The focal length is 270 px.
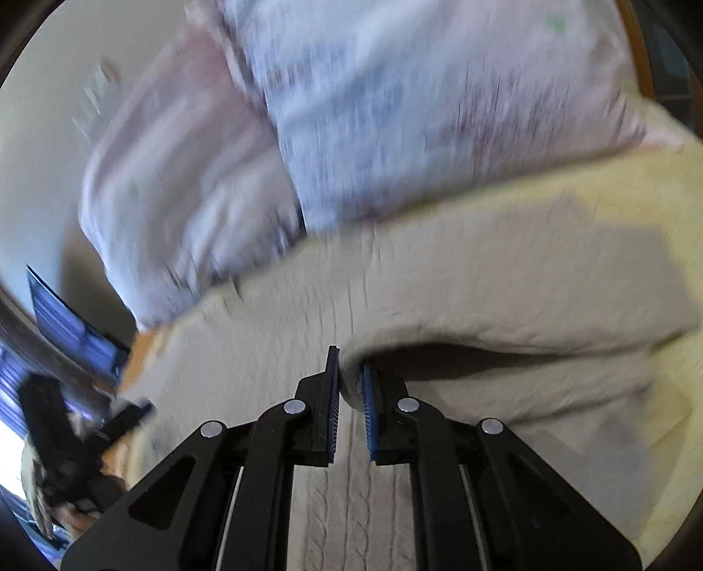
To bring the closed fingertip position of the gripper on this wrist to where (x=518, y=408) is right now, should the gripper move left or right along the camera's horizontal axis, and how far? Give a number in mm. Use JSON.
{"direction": "right", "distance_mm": 73}

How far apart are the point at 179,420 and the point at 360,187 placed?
1.034 ft

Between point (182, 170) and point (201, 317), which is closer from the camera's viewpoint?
point (182, 170)

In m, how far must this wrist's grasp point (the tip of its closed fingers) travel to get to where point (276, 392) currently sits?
0.099

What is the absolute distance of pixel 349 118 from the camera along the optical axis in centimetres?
19.7

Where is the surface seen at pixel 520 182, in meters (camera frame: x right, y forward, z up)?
(0.146, 0.188, 0.089)

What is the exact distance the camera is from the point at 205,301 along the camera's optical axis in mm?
385

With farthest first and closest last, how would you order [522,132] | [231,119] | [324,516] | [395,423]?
[231,119] → [522,132] → [324,516] → [395,423]

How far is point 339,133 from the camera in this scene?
208 millimetres

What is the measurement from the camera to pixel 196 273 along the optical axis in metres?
0.345

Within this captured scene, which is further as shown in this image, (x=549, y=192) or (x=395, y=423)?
(x=549, y=192)

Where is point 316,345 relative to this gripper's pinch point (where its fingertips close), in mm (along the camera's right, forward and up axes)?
(-28, 73, -9)

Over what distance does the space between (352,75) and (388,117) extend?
0.159ft

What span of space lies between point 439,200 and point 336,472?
8.90 inches

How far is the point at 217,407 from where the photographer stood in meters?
0.217

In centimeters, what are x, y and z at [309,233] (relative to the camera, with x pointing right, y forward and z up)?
(-4.6, 29.0, 5.7)

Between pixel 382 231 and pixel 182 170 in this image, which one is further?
pixel 182 170

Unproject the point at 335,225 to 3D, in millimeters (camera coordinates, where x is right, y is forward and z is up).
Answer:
(-16, 263, 59)

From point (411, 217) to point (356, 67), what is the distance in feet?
0.459

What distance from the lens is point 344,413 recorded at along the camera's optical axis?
0.154 m

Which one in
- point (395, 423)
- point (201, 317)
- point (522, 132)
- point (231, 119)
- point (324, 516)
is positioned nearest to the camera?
point (395, 423)

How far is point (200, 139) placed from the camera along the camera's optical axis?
249 millimetres

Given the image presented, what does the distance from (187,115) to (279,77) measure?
126 mm

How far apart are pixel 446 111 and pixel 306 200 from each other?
0.524 feet

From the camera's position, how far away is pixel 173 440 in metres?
0.219

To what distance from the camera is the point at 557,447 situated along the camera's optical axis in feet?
0.257

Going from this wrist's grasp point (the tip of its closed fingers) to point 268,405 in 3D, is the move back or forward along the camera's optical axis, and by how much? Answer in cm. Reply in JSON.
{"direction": "forward", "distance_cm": 5.9}
